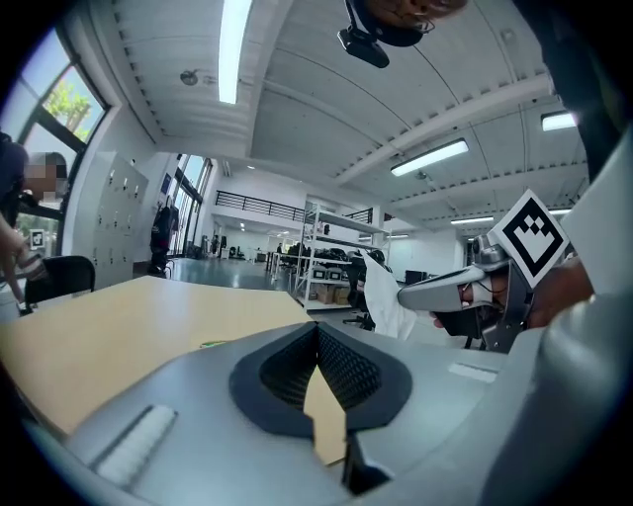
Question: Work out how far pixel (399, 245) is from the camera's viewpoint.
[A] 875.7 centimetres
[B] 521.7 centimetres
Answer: B

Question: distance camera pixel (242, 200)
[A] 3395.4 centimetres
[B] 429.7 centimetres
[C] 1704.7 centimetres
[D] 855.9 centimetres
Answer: B

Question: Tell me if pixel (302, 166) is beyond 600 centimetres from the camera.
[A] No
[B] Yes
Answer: A

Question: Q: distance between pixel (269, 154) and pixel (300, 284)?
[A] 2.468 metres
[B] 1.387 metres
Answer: A

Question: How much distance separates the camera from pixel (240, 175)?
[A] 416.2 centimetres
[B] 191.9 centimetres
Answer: A

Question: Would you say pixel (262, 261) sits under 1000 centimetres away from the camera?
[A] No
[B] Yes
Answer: B

